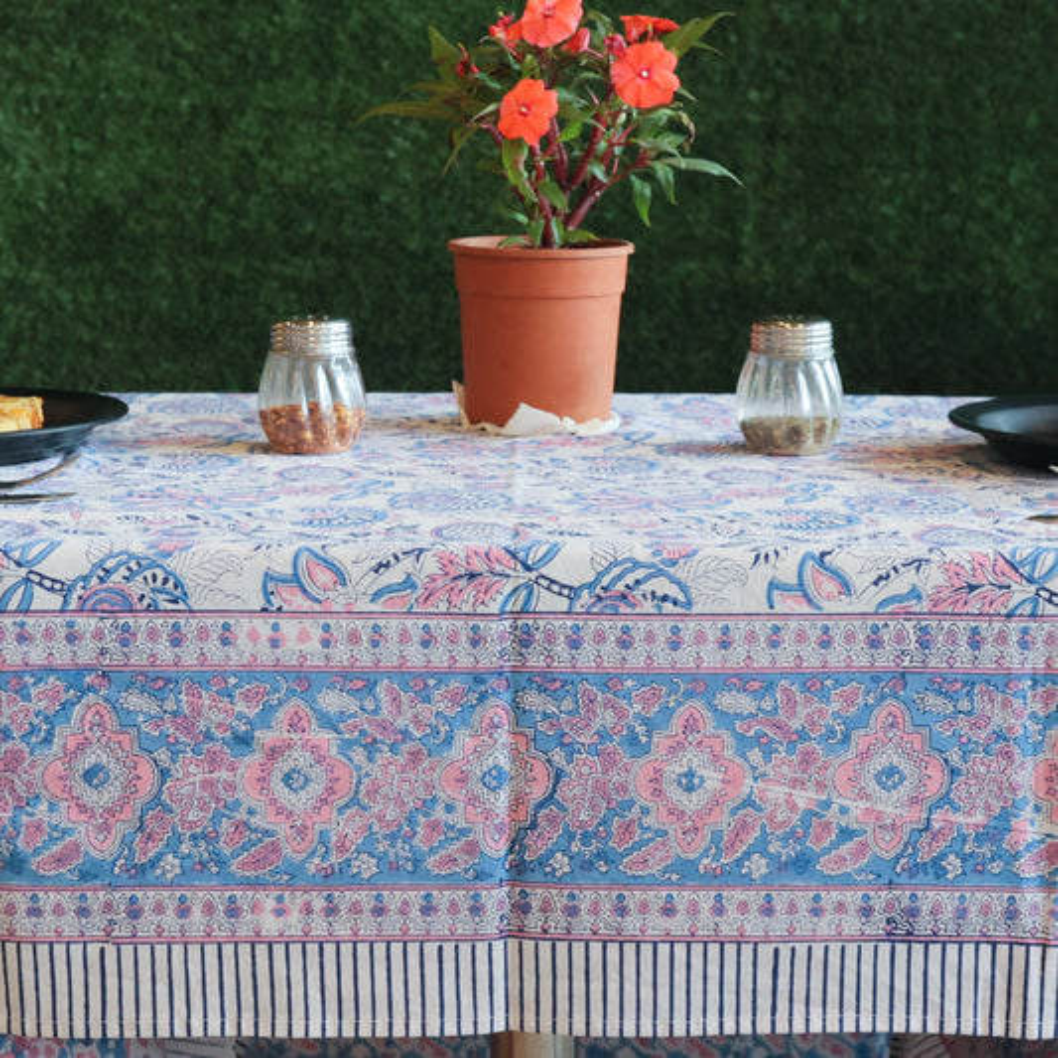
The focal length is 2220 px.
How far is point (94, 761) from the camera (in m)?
1.37
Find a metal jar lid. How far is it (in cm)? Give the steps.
Position in the image: (312, 338)
Edge pixels: (272, 336), (352, 338)
Size in the image = sqrt((352 - 272)^2 + (338 - 336)^2) = 80 px
True size ≈ 5.8 cm
Depth = focal length * true size / size in the image = 2220 * 5.8 / 80 = 160.9 cm
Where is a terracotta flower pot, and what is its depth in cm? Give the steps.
Position in the image: (538, 326)
Edge pixels: (532, 405), (544, 251)
Size in the image = sqrt((544 - 532)^2 + (405 - 251)^2) = 154 px
True size ≈ 12.0 cm
Depth = focal length * true size / size in the image = 2220 * 12.0 / 154 = 173.0 cm
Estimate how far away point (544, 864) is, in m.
1.38
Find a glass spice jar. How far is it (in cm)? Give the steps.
Position in the image: (791, 388)
Edge pixels: (787, 453), (794, 316)
Size in the image = sqrt((794 - 787)^2 + (453 - 316)^2) = 137 px
True size ≈ 10.1 cm
Depth = focal length * true size / size in the image = 2220 * 10.1 / 137 = 163.7 cm
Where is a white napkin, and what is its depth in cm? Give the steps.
Position in the image: (536, 421)
Edge pixels: (459, 413), (614, 429)
Size in the image = sqrt((614 - 459)^2 + (429 - 413)^2) = 156 px
True size ≈ 12.0 cm
Depth = focal length * true size / size in the image = 2220 * 12.0 / 156 = 170.8 cm
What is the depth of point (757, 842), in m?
1.38
